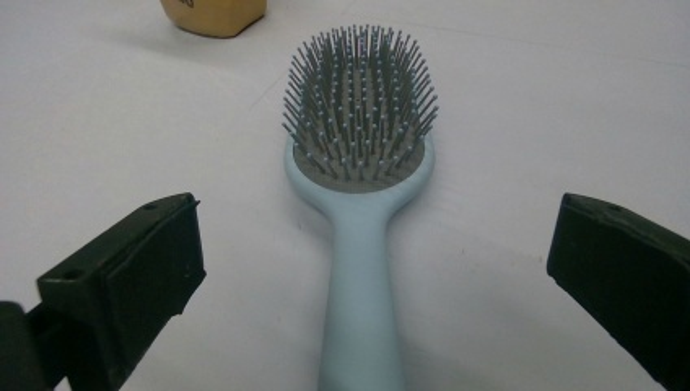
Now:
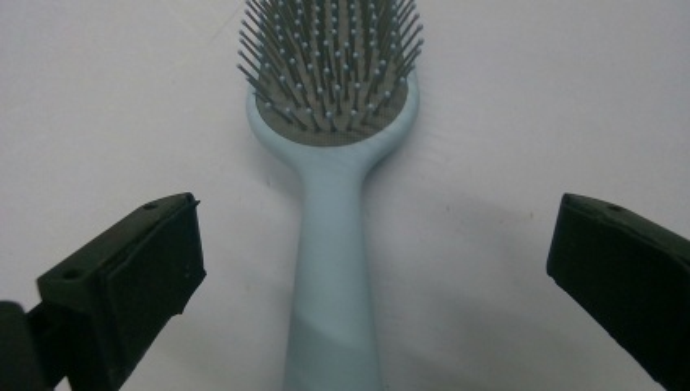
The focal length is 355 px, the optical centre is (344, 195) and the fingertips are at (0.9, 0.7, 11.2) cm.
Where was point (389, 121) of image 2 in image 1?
[410, 173]
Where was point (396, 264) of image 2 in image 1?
[417, 300]
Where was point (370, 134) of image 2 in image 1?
[393, 183]
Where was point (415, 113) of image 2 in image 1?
[432, 167]
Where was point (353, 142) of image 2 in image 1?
[379, 190]
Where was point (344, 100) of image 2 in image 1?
[371, 154]
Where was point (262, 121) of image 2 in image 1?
[298, 170]
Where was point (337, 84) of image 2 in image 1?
[367, 140]
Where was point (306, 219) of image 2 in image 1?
[336, 256]
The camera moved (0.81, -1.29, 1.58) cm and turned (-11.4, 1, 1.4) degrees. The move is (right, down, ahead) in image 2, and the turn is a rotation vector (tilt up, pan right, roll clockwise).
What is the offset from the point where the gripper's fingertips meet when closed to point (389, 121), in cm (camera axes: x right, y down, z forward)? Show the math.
Match in image 1: (410, 173)
Lens distortion: small
Corrected for the turn = (410, 173) rotated by (11.4, -1, -1.4) degrees = (404, 99)
Shift in y = 99 − 121 = -22 px
Pixels from centre = 99 − 195 = -96 px
Depth = (focal length × move down − pixels from centre × move ahead) ÷ shift = (355 × (-1.29) − (-96) × 1.58) ÷ (-22) = (-457.95 − (-151.68)) ÷ (-22) = -306.27 ÷ (-22) = 13.9 cm
Right of the camera = (x − centre x) × depth ÷ focal length = (389 − 344) × 13.9 ÷ 355 = 1.8 cm
Down from the camera = (y − centre y) × depth ÷ focal length = (121 − 195) × 13.9 ÷ 355 = -2.9 cm
From the fingertips = (right, down, depth) − fingertips = (1.8, -2.9, 13.9) − (0.9, 0.7, 11.2) = (0.9, -3.6, 2.7) cm
Between the fingers? no
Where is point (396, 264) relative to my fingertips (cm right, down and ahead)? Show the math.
Match in image 1: (417, 300)
Lens distortion: small
Corrected for the turn = (417, 300) rotated by (11.4, -1, -1.4) degrees = (410, 225)
Shift in y = 225 − 264 = -39 px
Pixels from centre = 225 − 195 = 30 px
Depth = (focal length × move down − pixels from centre × move ahead) ÷ shift = (355 × (-1.29) − 30 × 1.58) ÷ (-39) = (-457.95 − 47.4) ÷ (-39) = -505.35 ÷ (-39) = 13.0 cm
Right of the camera = (x − centre x) × depth ÷ focal length = (396 − 344) × 13.0 ÷ 355 = 1.9 cm
Down from the camera = (y − centre y) × depth ÷ focal length = (264 − 195) × 13.0 ÷ 355 = 2.5 cm
From the fingertips = (right, down, depth) − fingertips = (1.9, 2.5, 13.0) − (0.9, 0.7, 11.2) = (1.0, 1.8, 1.8) cm
Between the fingers? no
